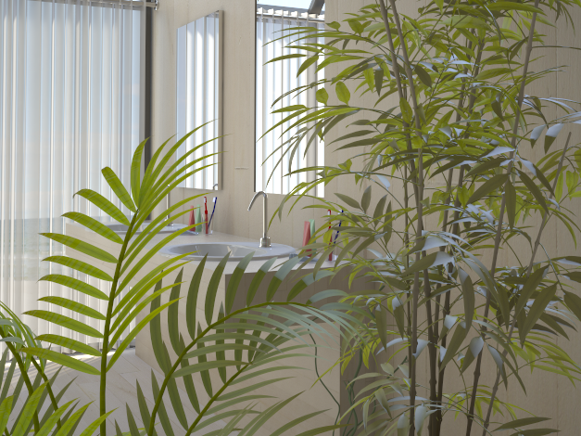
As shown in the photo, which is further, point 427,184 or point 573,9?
point 427,184

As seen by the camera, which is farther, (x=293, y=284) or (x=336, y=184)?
(x=336, y=184)

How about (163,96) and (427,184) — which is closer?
(427,184)

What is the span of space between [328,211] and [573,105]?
3.43 ft

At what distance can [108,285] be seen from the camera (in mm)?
4866

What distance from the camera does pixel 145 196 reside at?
1.04 m

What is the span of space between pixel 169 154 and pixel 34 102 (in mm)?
3872

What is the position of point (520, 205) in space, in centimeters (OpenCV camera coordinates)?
(46, -2, 164)

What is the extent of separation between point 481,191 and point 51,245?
393 cm

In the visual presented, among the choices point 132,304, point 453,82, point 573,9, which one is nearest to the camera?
point 132,304

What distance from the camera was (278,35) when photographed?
11.1 feet

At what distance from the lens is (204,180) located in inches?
163

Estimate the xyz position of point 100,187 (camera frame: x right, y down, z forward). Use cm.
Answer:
(-109, -18, 480)

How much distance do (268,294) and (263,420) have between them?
0.82 ft

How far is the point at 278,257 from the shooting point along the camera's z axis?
292 cm

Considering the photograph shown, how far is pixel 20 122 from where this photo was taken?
15.1 ft

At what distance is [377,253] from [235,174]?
7.27 ft

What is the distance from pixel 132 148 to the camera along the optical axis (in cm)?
492

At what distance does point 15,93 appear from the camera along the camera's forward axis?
15.1 ft

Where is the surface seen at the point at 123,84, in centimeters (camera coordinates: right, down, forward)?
(-99, -79, 487)

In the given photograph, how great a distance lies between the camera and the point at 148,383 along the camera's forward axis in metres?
4.27

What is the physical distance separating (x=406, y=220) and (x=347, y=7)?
143 centimetres

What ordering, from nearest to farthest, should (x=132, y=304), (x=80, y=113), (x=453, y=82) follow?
1. (x=132, y=304)
2. (x=453, y=82)
3. (x=80, y=113)
